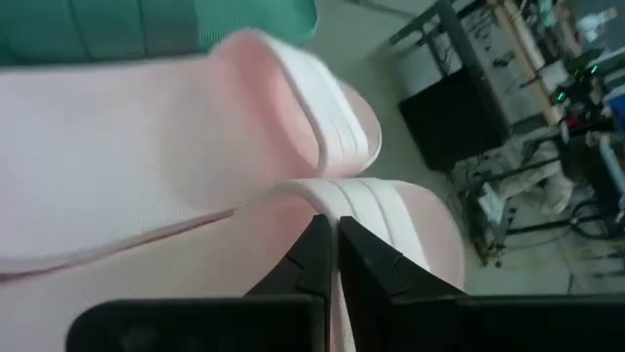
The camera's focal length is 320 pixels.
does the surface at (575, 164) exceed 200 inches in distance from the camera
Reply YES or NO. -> NO.
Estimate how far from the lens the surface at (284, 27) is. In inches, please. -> 9 inches.
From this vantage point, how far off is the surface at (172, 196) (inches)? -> 6 inches.
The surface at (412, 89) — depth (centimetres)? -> 276 centimetres.
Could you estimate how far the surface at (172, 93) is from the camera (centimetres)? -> 17 centimetres.
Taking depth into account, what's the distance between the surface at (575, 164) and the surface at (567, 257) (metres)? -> 1.73 metres.
